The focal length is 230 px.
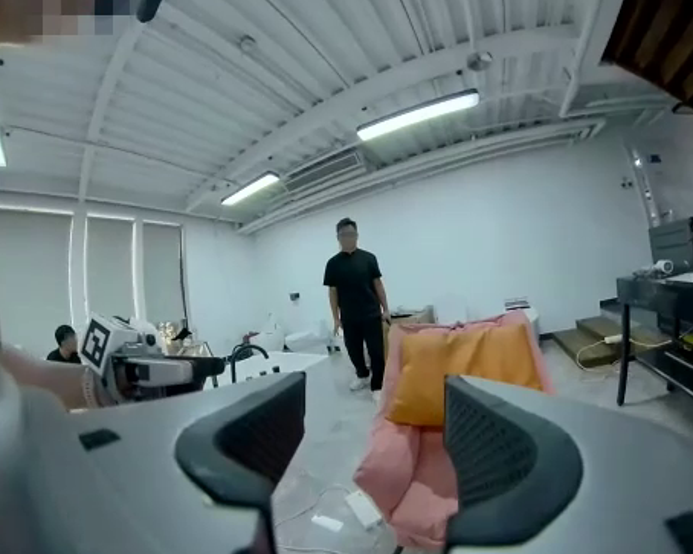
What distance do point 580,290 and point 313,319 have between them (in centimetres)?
412.4

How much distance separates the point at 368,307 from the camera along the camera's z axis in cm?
202.9

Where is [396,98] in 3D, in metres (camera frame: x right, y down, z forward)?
(0.468, -1.827, 1.937)

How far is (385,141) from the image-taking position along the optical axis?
8.849 feet

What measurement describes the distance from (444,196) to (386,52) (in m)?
2.018

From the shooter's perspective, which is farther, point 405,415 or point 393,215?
point 393,215

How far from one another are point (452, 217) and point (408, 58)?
2031mm

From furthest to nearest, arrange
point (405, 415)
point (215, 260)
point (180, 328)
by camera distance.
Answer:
point (215, 260)
point (180, 328)
point (405, 415)

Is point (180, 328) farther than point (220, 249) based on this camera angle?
No

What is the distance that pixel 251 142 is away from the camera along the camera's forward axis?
2.467 m

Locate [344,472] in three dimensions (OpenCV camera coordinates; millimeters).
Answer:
(-42, 1188, 1175)

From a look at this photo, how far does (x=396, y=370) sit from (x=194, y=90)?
2654 mm

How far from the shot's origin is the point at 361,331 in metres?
2.102

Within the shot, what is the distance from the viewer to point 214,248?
4.250 meters

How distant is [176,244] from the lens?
374.1 centimetres

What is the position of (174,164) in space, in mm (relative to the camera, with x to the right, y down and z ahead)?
(-2137, -1338, 2329)

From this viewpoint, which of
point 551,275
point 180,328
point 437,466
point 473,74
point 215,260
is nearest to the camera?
point 437,466

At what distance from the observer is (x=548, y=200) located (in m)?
2.194

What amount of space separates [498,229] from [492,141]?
1129 millimetres

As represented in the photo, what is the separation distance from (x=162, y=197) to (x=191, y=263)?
1.244 metres

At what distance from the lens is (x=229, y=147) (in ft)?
8.113

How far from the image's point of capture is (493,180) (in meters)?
2.570
